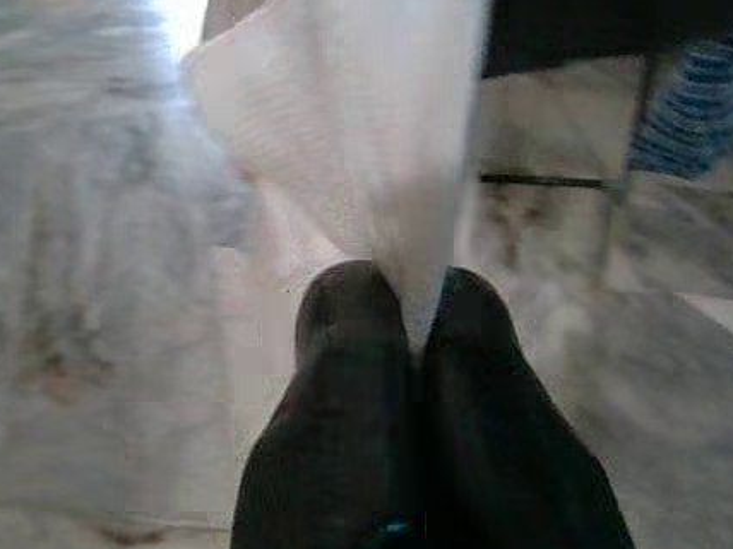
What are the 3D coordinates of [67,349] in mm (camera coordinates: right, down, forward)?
(-440, 111, 1003)

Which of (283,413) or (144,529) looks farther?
(144,529)

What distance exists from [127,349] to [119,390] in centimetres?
7.2

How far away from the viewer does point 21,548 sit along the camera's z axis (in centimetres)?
83.6

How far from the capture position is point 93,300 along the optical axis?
42.29 inches

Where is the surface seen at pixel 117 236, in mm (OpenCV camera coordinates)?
(-429, -65, 1174)

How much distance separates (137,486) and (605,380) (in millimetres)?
692

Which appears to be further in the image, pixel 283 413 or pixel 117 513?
pixel 117 513

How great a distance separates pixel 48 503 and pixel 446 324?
93.3 centimetres

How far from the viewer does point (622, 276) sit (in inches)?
47.48

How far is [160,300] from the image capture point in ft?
3.567

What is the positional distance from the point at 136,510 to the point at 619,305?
813mm

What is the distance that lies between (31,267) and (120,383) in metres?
0.290

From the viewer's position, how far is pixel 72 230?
117.7cm

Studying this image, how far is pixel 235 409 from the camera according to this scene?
0.965m

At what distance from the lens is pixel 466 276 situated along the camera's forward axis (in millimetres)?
84

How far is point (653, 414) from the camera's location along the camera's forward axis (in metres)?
1.021

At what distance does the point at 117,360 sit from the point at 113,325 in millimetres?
67

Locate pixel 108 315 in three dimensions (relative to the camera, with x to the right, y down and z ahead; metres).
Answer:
(-0.398, 0.064, 1.055)

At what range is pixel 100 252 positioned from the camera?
3.757ft
